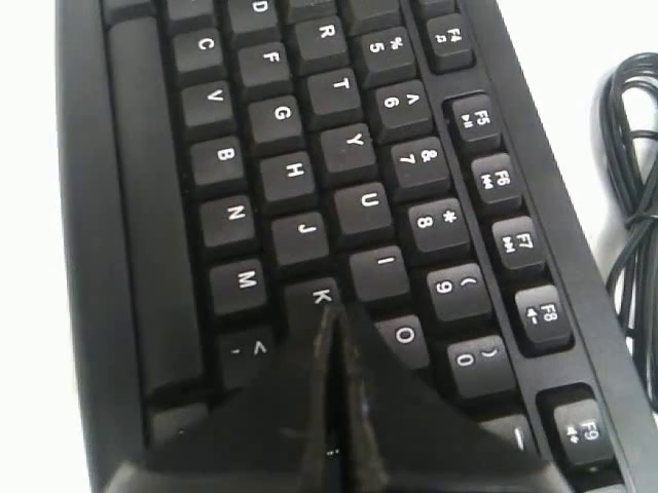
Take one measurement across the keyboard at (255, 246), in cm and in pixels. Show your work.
Real size ≈ 14.4 cm
Edges: (67, 246), (587, 246)
Apparent size = 587 − 67 = 520 px
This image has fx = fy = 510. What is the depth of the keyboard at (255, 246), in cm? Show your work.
Depth = focal length × real size / apparent size = 510 × 14.4 / 520 = 14.1 cm
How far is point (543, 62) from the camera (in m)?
0.174
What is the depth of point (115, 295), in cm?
13.9
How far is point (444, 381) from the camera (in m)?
0.127
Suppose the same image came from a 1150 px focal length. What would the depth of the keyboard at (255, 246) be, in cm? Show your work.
Depth = focal length × real size / apparent size = 1150 × 14.4 / 520 = 31.8 cm
